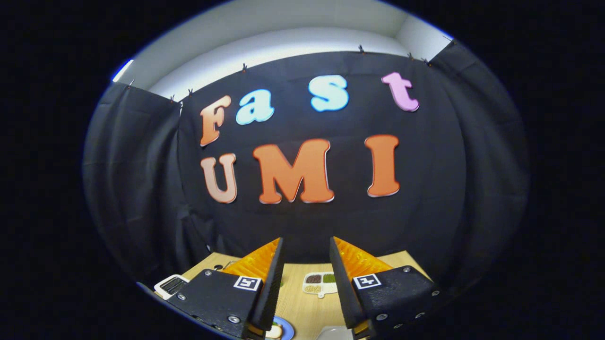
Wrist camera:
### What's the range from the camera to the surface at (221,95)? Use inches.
29

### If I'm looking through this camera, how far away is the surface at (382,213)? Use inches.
26

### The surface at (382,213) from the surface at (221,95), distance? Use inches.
47

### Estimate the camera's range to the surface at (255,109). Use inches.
27

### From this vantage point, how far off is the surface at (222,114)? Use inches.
29

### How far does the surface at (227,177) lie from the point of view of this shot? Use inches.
31

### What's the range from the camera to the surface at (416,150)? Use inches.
22

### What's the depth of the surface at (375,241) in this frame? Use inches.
27

